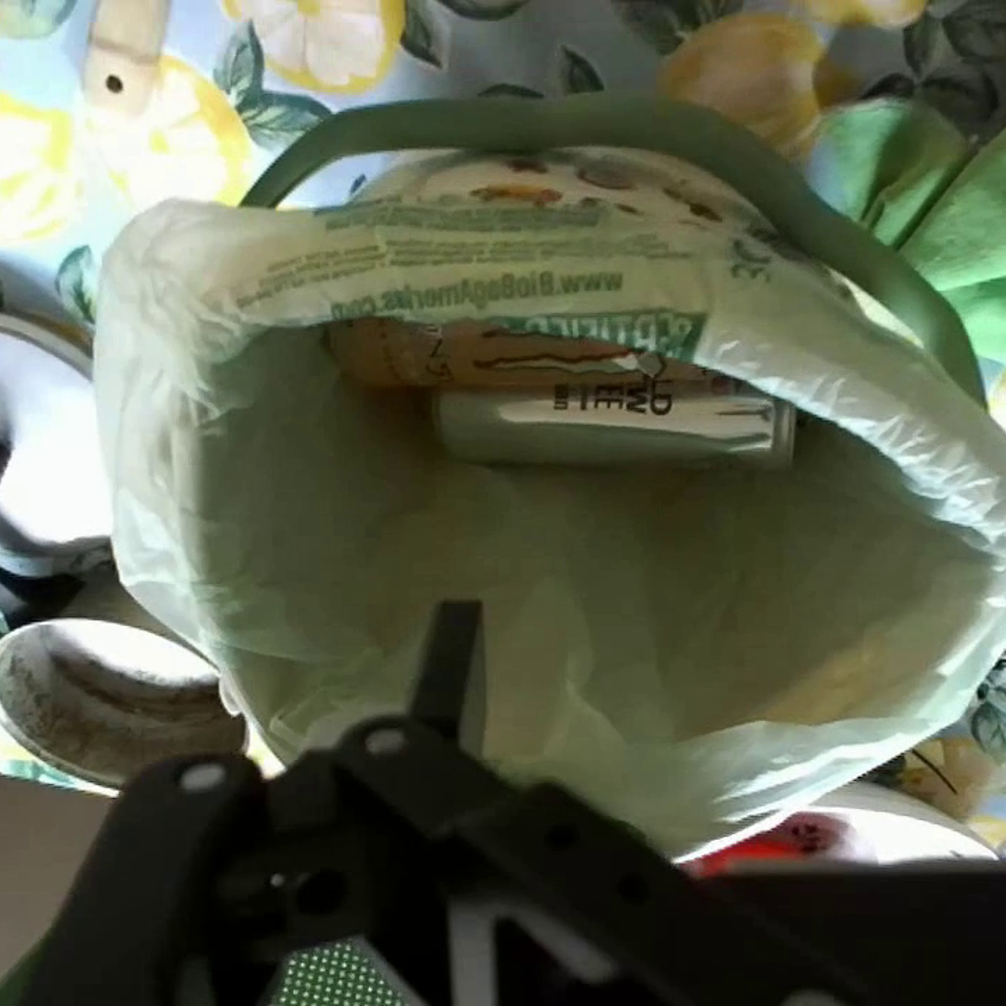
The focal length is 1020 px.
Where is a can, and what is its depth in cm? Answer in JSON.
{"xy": [661, 421], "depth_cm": 41.9}
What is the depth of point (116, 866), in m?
0.095
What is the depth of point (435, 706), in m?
0.127
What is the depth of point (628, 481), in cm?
48.8
